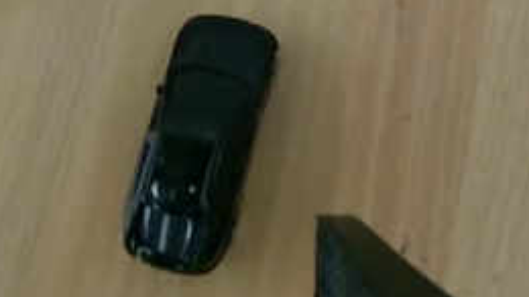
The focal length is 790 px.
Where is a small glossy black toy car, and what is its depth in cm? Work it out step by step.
Position in the image: (202, 143)
Edges: (164, 270), (234, 19)
Span in the image = sqrt((234 - 164)**2 + (270 - 19)**2) = 261 px
Real span ~ 6.6 cm
Distance from the camera = focal length * real span / span in the image = 790 * 6.6 / 261 = 20.0 cm
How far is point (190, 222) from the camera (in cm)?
18.9
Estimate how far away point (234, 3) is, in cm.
22.4
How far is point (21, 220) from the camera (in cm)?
21.6
